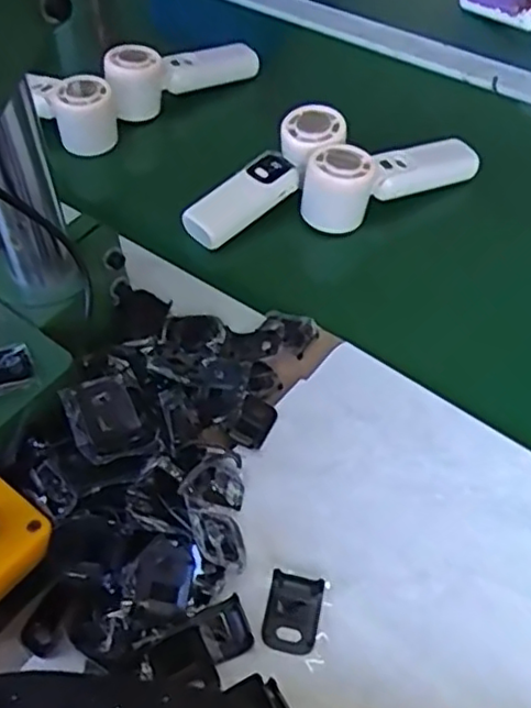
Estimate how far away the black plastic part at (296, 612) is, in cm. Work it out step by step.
Opposite edges: (300, 576), (284, 652)
Real size ≈ 4.4 cm
Size in the image = sqrt((300 - 284)^2 + (652 - 576)^2) = 78 px
Focal length ≈ 700 px
Depth = focal length * real size / size in the image = 700 * 4.4 / 78 = 39.5 cm
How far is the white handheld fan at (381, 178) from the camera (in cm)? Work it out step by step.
Opposite edges: (302, 180), (477, 172)
Real size ≈ 15.3 cm
Size in the image = sqrt((477 - 302)^2 + (180 - 172)^2) = 175 px
Depth = focal length * real size / size in the image = 700 * 15.3 / 175 = 61.2 cm
